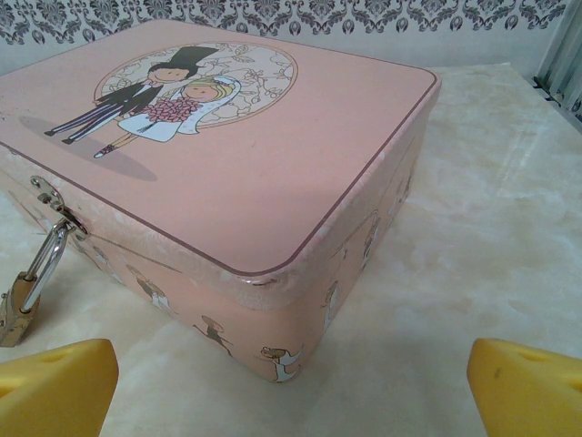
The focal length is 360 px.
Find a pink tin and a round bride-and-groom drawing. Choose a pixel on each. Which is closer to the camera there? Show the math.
Pink tin: at (233, 168), depth ≈ 15.0 cm
Round bride-and-groom drawing: at (168, 93), depth ≈ 20.0 cm
Depths: 15.0 < 20.0
Closer: pink tin
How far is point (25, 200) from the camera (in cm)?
20.6
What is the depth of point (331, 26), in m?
0.398
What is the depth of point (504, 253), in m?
0.220
